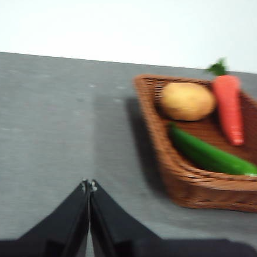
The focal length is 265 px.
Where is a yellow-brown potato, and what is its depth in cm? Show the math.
Location: (187, 100)
Edges: (159, 101), (215, 101)
Span in the image = 215 - 159 = 56 px
True span: about 8.9 cm
Depth = focal length * true span / span in the image = 265 * 8.9 / 56 = 42.1 cm
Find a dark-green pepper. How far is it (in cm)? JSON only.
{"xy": [210, 154], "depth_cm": 32.0}
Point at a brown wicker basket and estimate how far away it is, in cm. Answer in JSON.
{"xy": [202, 188], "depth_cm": 23.7}
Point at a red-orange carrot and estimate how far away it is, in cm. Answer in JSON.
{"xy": [229, 108], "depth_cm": 41.5}
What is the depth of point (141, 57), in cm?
72.2
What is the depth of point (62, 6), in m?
0.650
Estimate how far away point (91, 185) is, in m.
0.121
